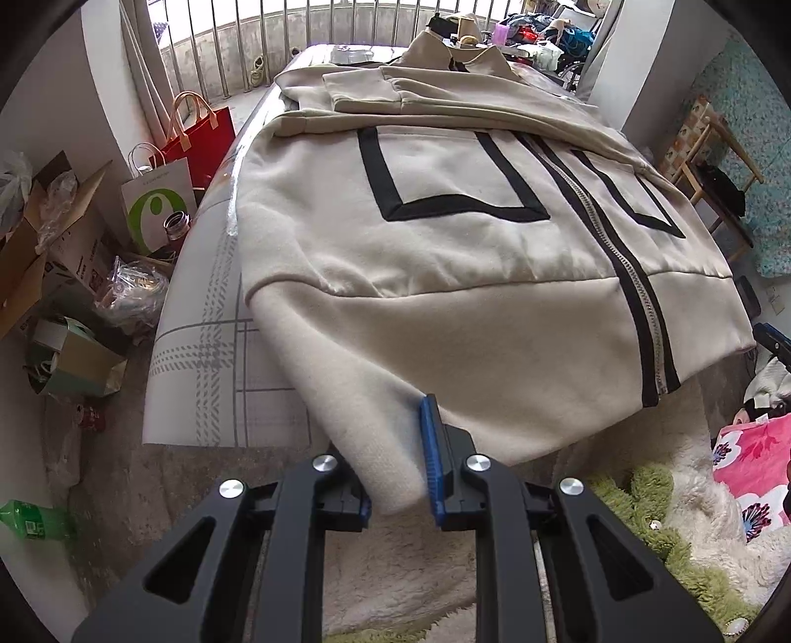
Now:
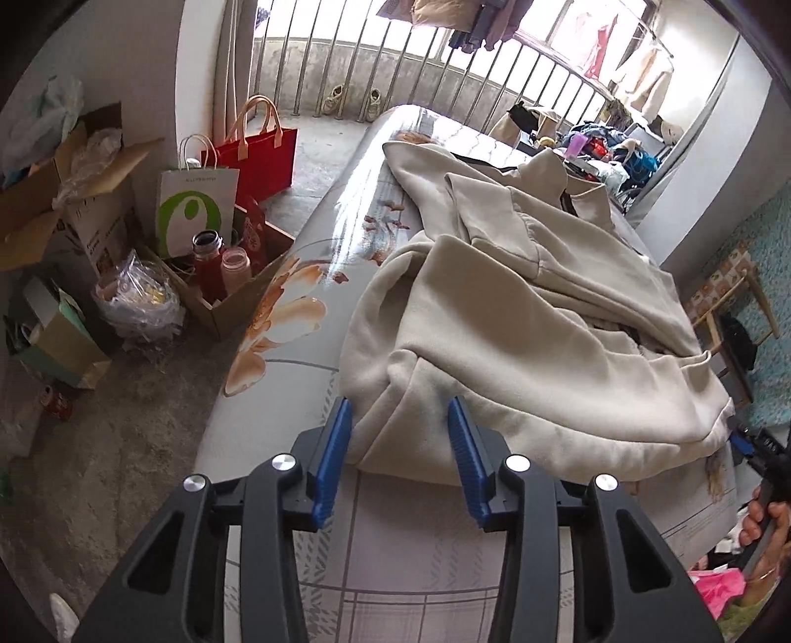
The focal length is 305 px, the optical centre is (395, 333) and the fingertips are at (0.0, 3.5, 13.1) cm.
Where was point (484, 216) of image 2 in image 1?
[352, 89]
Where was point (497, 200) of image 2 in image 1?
[366, 77]
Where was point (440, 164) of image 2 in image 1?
[319, 73]
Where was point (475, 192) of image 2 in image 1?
[345, 78]
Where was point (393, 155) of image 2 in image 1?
[281, 82]
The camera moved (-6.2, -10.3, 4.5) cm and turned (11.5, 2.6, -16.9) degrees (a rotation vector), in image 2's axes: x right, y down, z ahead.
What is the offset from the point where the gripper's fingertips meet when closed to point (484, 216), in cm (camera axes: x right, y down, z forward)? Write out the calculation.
Same point in image 1: (352, 89)
Lens distortion: significant, but it mostly cancels in the depth
Without the rotation = (352, 89) rotated by (-11.5, -2.6, 16.9) degrees = (400, 172)
Shift in x = 400 - 484 = -84 px
Pixels from centre = 400 - 395 = 5 px
Depth = (focal length · move right - pixels from centre · move ahead) / shift = (305 · (-6.2) - 5 · 4.5) / (-84) = (-1891 - 22.5) / (-84) = -1913.5 / (-84) = 22.8 cm
Right of the camera ≈ 7.2 cm
Down from the camera ≈ -9.5 cm
Offset = (right, down, depth) - fingertips = (7.2, -9.5, 22.8) - (0.0, 3.5, 13.1) = (7.2, -13.0, 9.7) cm
If I closed now, would that point be between the fingertips? no
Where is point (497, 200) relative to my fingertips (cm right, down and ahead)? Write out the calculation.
Same point in image 1: (366, 77)
Lens distortion: significant, but it mostly cancels in the depth
Without the rotation = (366, 77) rotated by (-11.5, -2.6, 16.9) degrees = (415, 167)
Shift in x = 415 - 497 = -82 px
Pixels from centre = 415 - 395 = 20 px
Depth = (focal length · move right - pixels from centre · move ahead) / shift = (305 · (-6.2) - 20 · 4.5) / (-82) = (-1891 - 90) / (-82) = -1981 / (-82) = 24.2 cm
Right of the camera ≈ 9.0 cm
Down from the camera ≈ -11.8 cm
Offset = (right, down, depth) - fingertips = (9.0, -11.8, 24.2) - (0.0, 3.5, 13.1) = (9.0, -15.3, 11.1) cm
If I closed now, would that point be between the fingertips? no
